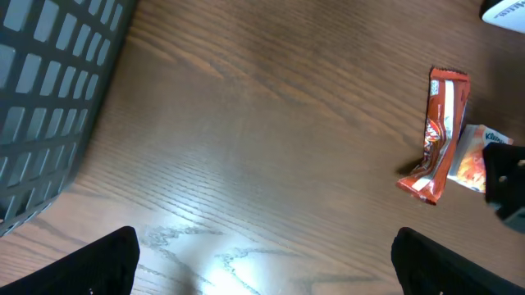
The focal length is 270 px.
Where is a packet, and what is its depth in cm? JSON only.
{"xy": [423, 183], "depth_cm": 32.0}
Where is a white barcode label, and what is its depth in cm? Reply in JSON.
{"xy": [435, 83], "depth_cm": 33.8}
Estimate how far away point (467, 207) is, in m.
0.363
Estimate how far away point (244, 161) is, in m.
0.334
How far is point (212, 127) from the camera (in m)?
0.328
